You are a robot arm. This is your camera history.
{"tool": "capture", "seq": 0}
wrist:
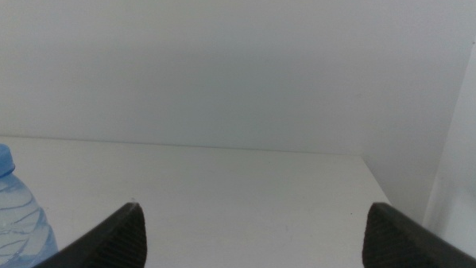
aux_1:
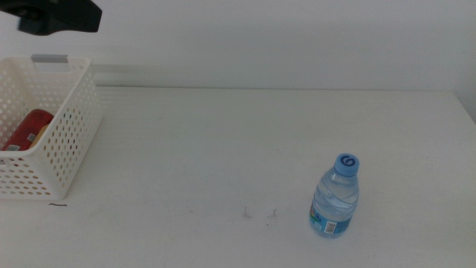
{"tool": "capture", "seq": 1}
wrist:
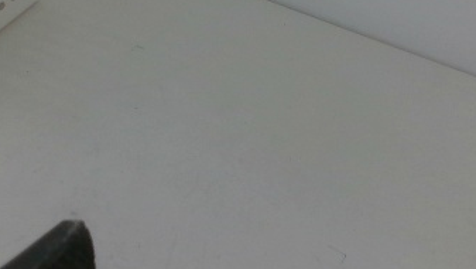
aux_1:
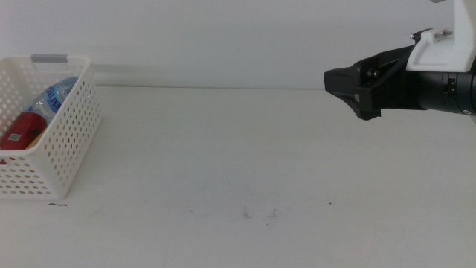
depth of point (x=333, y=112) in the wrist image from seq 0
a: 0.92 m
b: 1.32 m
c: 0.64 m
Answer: c: 0.64 m
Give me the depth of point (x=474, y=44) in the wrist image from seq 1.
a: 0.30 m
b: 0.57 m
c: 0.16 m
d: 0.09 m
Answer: b: 0.57 m
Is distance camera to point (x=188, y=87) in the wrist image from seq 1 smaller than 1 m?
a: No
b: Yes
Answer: b: Yes
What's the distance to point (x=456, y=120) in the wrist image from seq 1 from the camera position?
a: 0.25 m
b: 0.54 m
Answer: b: 0.54 m
